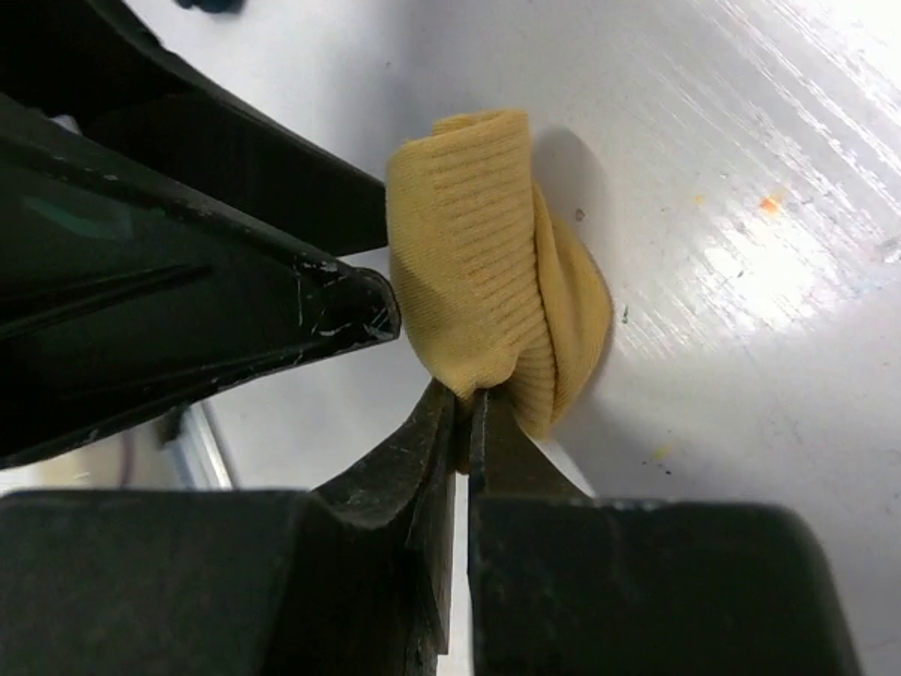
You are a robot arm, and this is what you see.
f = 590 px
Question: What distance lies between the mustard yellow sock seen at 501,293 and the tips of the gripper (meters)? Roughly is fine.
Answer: 0.03

